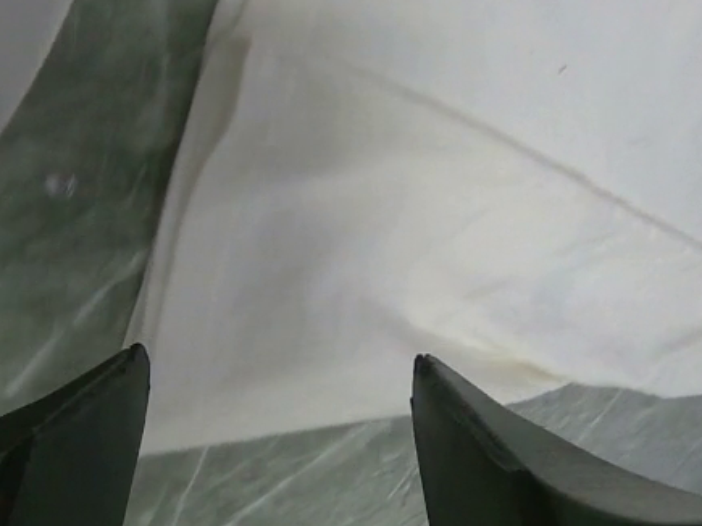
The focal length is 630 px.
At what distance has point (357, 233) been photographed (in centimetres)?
21.7

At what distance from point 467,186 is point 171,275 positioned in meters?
0.112

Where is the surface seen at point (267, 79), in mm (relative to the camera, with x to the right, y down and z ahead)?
(-23, -49, 170)

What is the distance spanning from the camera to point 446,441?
0.115 m

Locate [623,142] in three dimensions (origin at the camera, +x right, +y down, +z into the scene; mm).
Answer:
(114, -50, 275)

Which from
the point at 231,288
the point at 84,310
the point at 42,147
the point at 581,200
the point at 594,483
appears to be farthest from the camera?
the point at 581,200

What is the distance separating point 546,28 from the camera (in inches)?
8.52

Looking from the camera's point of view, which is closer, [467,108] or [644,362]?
[467,108]

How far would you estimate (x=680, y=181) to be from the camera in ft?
1.041

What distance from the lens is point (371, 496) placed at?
1.047ft

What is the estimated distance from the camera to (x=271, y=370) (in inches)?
9.05

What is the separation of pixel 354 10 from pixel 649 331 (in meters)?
0.304

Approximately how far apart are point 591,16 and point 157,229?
0.163 meters

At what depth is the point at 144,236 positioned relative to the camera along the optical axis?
0.173 meters

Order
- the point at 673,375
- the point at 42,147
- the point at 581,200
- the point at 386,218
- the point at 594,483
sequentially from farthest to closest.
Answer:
the point at 673,375
the point at 581,200
the point at 386,218
the point at 42,147
the point at 594,483

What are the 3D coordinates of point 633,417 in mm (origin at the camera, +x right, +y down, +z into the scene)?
(202, 111, 462)

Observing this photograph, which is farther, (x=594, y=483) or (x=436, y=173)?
(x=436, y=173)

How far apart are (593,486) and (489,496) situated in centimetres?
1.6

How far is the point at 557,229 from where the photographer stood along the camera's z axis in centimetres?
28.2

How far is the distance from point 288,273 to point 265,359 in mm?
36

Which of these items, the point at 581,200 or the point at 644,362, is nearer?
the point at 581,200

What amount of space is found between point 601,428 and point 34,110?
41.2 centimetres

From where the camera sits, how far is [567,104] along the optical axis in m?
0.242
